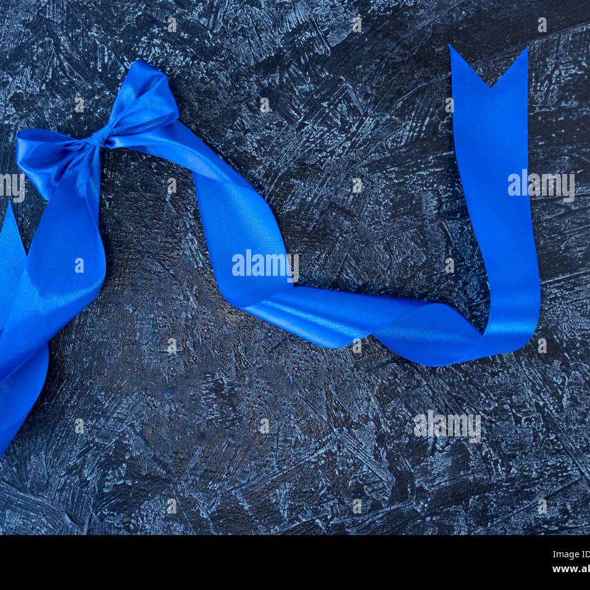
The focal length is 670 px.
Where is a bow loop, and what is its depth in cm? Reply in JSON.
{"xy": [142, 103], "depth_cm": 34.9}
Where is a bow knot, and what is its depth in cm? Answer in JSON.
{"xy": [123, 122], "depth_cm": 35.1}
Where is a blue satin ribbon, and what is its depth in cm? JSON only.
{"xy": [232, 231], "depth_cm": 35.6}
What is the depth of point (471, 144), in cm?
35.2
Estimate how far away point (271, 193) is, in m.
0.360
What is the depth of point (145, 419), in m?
0.364
